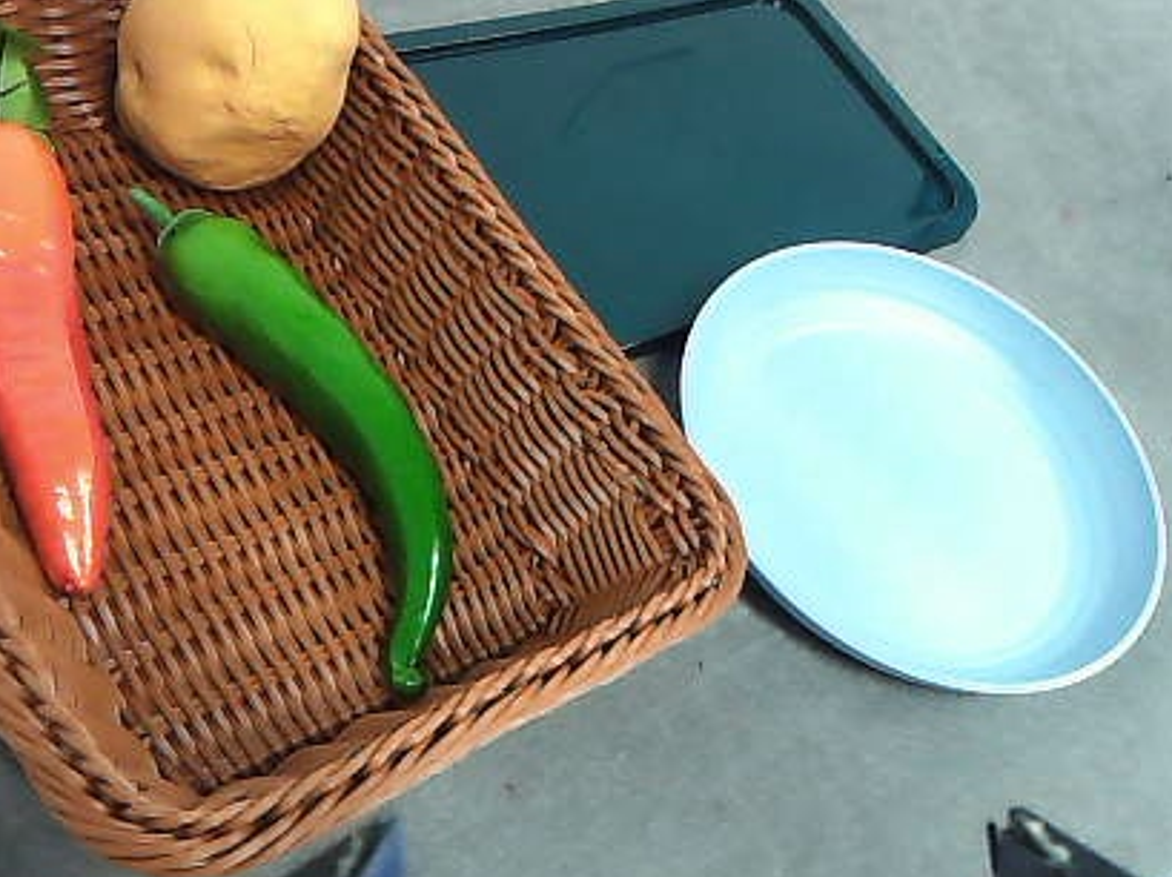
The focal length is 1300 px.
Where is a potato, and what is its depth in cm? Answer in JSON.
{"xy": [239, 35], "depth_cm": 37.8}
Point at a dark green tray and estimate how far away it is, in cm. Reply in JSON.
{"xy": [683, 147], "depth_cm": 53.9}
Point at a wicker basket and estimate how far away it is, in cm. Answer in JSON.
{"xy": [628, 494], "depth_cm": 38.5}
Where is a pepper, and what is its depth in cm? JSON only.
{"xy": [325, 408], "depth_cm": 37.9}
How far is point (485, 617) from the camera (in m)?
0.390
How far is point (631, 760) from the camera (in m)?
0.396
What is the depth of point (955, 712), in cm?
45.0
